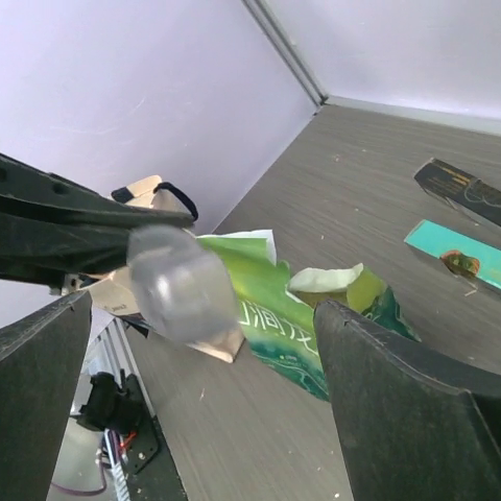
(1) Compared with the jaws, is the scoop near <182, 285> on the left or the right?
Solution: Going by the photo, left.
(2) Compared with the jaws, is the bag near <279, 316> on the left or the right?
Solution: Going by the photo, right.
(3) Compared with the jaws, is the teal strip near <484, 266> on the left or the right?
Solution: Going by the photo, right.
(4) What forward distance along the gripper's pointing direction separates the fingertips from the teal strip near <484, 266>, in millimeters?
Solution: 197 mm more.
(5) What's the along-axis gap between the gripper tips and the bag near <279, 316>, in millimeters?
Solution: 133 mm more.
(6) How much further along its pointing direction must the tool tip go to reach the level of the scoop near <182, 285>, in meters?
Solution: I'd say 0.037 m.
